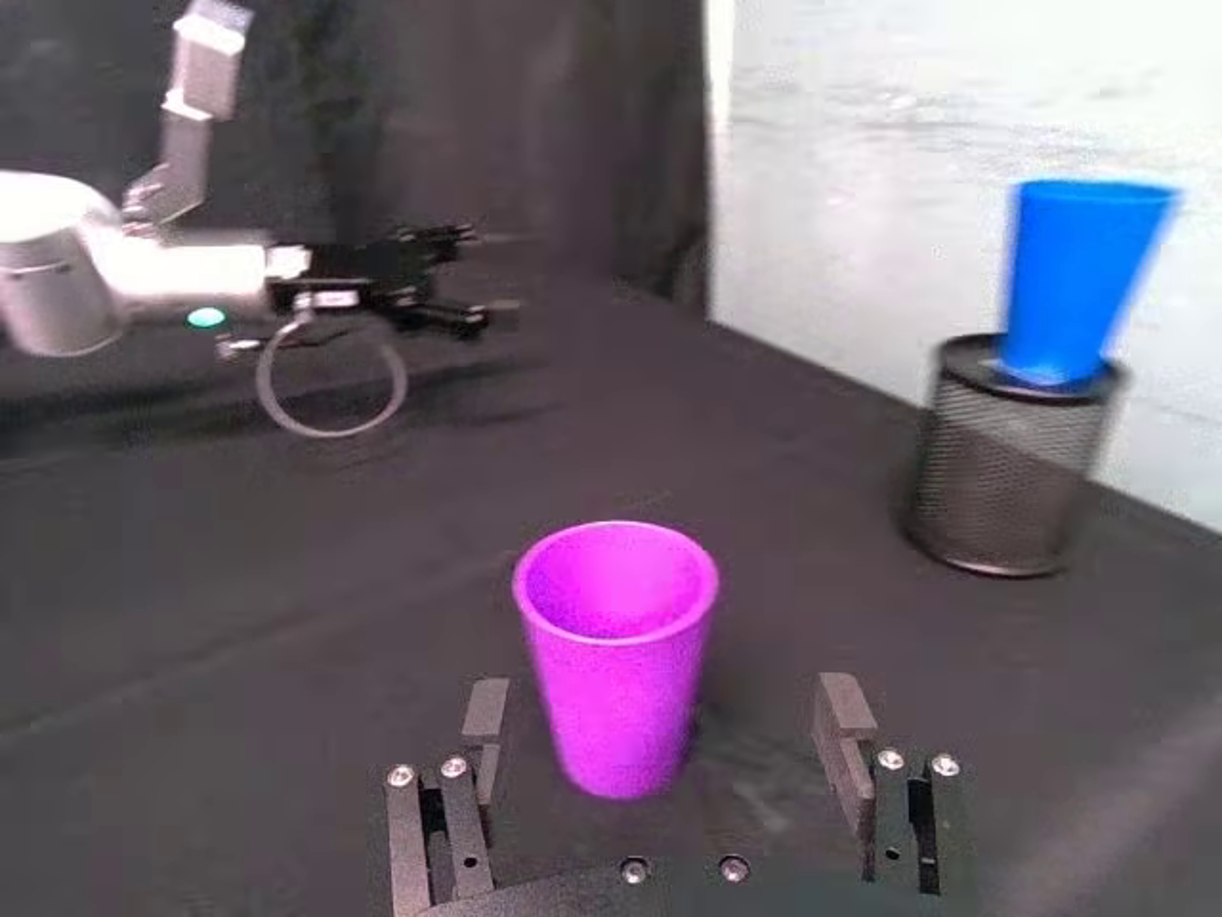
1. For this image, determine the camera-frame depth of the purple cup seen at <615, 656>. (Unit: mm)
Its depth is about 212 mm.
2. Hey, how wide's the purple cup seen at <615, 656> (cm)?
Roughly 5.6 cm.
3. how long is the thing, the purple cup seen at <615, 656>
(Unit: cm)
It comes to about 9.5 cm.
